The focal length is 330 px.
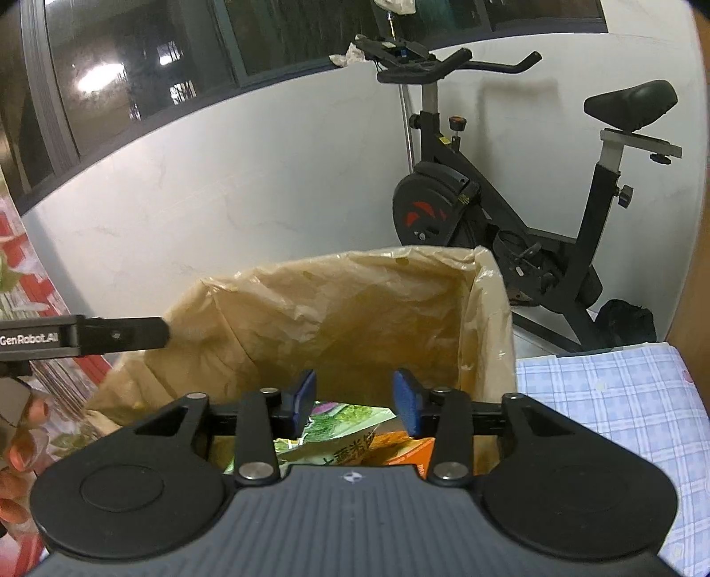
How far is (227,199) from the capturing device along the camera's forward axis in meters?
1.099

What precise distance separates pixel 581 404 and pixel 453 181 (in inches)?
33.65

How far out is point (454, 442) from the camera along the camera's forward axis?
2.52 inches

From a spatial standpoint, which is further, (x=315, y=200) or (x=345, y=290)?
(x=315, y=200)

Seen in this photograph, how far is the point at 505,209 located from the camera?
2.893 ft

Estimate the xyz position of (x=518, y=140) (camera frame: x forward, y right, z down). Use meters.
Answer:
(1.005, 0.601, -0.558)

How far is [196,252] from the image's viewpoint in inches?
42.77

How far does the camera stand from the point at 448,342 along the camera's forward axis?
0.278 metres

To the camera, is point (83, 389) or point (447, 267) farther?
point (83, 389)

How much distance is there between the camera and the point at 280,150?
1.152 metres

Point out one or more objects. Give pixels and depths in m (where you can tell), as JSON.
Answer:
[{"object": "green snack bag", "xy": [346, 421]}, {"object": "box", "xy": [355, 310], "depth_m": 0.287}, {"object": "orange snack bag", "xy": [411, 448]}]

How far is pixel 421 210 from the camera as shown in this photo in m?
1.180

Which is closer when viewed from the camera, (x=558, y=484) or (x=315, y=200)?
(x=558, y=484)

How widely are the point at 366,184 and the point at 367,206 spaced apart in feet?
0.332

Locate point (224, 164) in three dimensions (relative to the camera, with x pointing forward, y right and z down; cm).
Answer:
(105.3, -45.5, -46.0)

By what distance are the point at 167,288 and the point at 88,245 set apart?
0.341 meters

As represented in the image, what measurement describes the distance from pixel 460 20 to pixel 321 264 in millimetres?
1336

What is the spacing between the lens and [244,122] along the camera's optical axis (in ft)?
3.412
